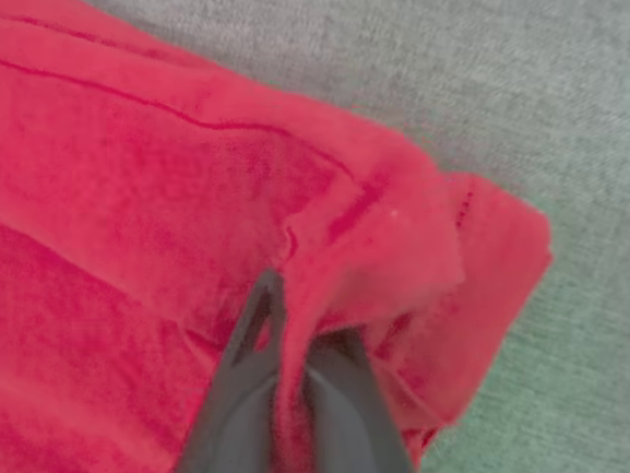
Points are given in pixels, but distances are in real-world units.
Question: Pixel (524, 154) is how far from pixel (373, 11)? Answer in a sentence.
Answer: Taking depth into account, pixel (373, 11) and pixel (524, 154) are 4.5 cm apart.

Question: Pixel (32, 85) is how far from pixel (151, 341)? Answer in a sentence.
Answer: Taking depth into account, pixel (151, 341) and pixel (32, 85) are 6.2 cm apart.

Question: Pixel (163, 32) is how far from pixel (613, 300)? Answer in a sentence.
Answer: Taking depth into account, pixel (613, 300) and pixel (163, 32) are 11.5 cm apart.

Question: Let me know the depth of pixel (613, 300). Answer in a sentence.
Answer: The camera is separated from pixel (613, 300) by 11.9 cm.

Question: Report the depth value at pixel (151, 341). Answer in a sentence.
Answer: In camera coordinates, pixel (151, 341) has a depth of 11.9 cm.

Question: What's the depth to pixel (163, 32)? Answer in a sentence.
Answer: Pixel (163, 32) is at a depth of 11.8 cm.

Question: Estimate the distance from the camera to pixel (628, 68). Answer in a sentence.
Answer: From the lens, pixel (628, 68) is about 11.3 cm away.

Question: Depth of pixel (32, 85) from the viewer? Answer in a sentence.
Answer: In camera coordinates, pixel (32, 85) has a depth of 11.0 cm.

